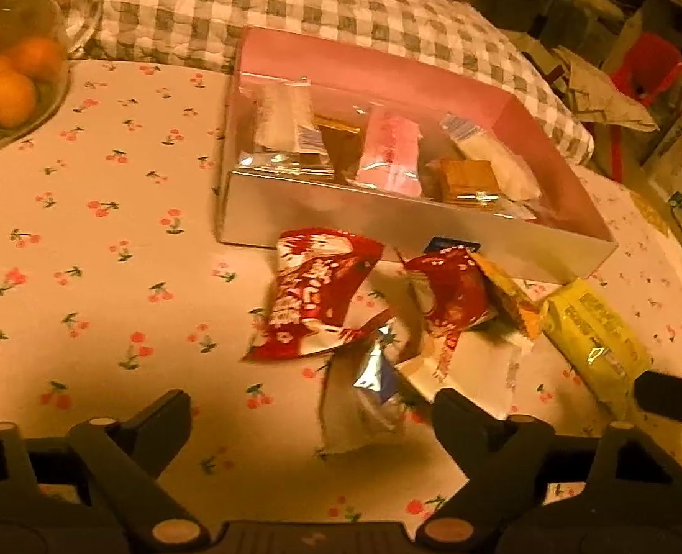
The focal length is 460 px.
Can you tell how far the red wrapper @ (315, 294) is from the camera (mm)? Answer in a sentence. Along the camera's viewing axis, the red wrapper @ (315, 294) is 196 mm out.
Compare the depth of the yellow packet @ (595, 338) and the silver-and-white packet @ (365, 400). Which is farther? Answer in a sentence. Of the yellow packet @ (595, 338) and the silver-and-white packet @ (365, 400), the one with the larger depth is the yellow packet.
I'd like the distance from the camera to the cherry-print worktop @ (4, 301). Use mm. Answer in a sentence. The range from the camera to the cherry-print worktop @ (4, 301) is 174 mm.
Tell me the distance between the camera and the spot at pixel (122, 165). Use mm. Answer in a sentence. Looking through the camera, the spot at pixel (122, 165) is about 251 mm away.
What is the distance between the camera and the spot at pixel (586, 300) (mm)? Answer in a sentence. The photo places the spot at pixel (586, 300) at a depth of 262 mm.
